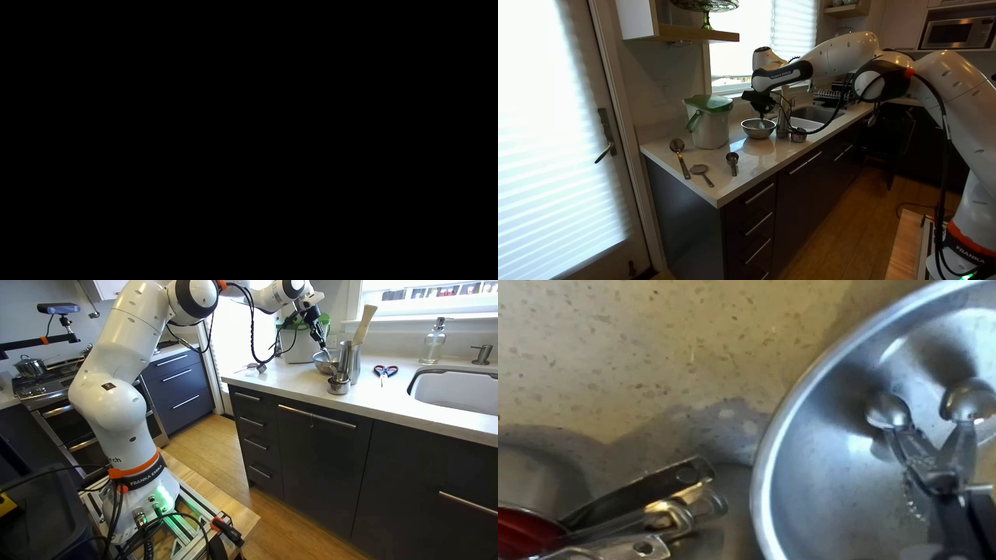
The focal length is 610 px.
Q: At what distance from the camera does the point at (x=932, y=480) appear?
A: 6.5 in.
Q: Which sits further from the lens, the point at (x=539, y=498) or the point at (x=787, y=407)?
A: The point at (x=539, y=498).
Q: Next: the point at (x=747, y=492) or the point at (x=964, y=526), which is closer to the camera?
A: The point at (x=964, y=526).
